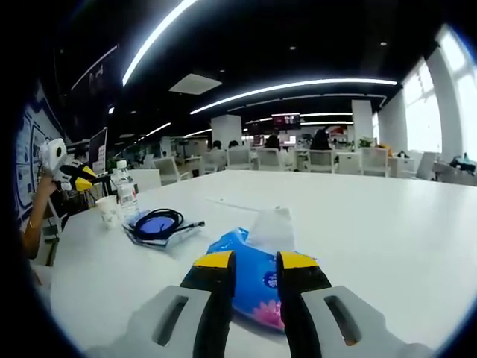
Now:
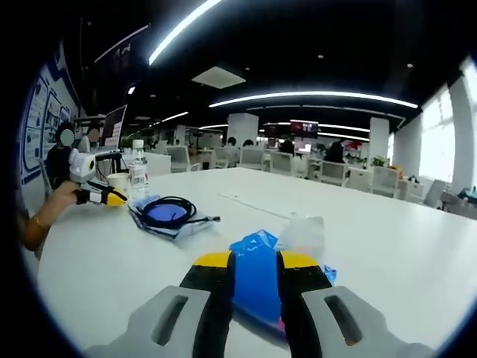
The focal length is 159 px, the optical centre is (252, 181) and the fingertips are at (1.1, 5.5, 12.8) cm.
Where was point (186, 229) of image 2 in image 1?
[174, 237]
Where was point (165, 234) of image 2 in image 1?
[157, 245]
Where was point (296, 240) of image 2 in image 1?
[265, 233]
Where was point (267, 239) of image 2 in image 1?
[242, 236]
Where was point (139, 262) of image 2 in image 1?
[136, 273]
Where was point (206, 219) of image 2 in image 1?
[191, 225]
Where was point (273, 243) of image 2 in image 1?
[244, 239]
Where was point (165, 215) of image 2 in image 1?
[155, 228]
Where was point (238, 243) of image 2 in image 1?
[217, 243]
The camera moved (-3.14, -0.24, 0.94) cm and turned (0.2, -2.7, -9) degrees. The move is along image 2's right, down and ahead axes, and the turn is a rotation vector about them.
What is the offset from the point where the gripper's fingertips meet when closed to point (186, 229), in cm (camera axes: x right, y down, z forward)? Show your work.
Same point in image 1: (174, 237)
Lens distortion: too large to triangulate
Depth ≈ 26.7 cm
Right of the camera ≈ -12.2 cm
Down from the camera ≈ 8.9 cm
From the fingertips = (right, down, depth) − fingertips = (-12.2, 8.9, 26.7) − (1.1, 5.5, 12.8) = (-13.3, 3.4, 13.9) cm
Between the fingers? no
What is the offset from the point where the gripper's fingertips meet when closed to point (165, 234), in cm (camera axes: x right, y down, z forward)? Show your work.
Same point in image 1: (157, 245)
Lens distortion: too large to triangulate
Depth ≈ 25.5 cm
Right of the camera ≈ -16.3 cm
Down from the camera ≈ 10.0 cm
From the fingertips = (right, down, depth) − fingertips = (-16.3, 10.0, 25.5) − (1.1, 5.5, 12.8) = (-17.4, 4.5, 12.7) cm
Between the fingers? no
